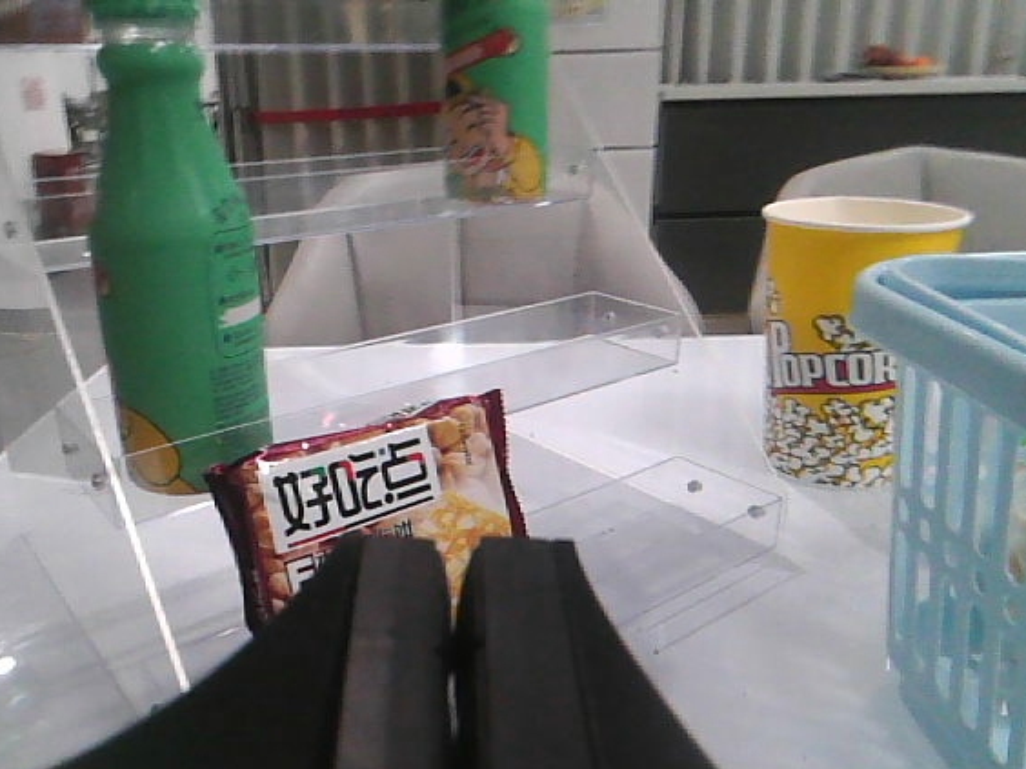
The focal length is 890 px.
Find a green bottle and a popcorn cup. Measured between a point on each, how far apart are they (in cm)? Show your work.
Green bottle: pixel (171, 237), depth ≈ 34.5 cm
Popcorn cup: pixel (830, 380), depth ≈ 57.1 cm
Difference in the image plane ≈ 35.1 cm
Depth difference = 57.1 - 34.5 = 22.6 cm
Total distance = √(difference in the image plane² + depth difference²) = √(35.1² + 22.6²) = 41.7 cm
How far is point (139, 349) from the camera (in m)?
0.361
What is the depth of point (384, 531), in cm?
37.4
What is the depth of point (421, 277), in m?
1.073
